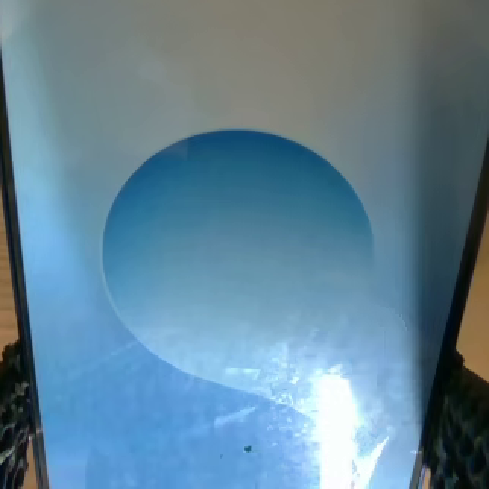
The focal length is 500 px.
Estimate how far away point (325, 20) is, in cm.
7.0
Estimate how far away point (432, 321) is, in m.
0.08
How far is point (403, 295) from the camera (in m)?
0.08
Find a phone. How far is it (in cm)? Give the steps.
Pixel: (252, 94)
Endpoints: (6, 215), (485, 215)
Span in the image = 485 − 6 = 479 px
Actual span ≈ 7.6 cm
Depth = focal length × actual span / span in the image = 500 × 7.6 / 479 = 7.9 cm
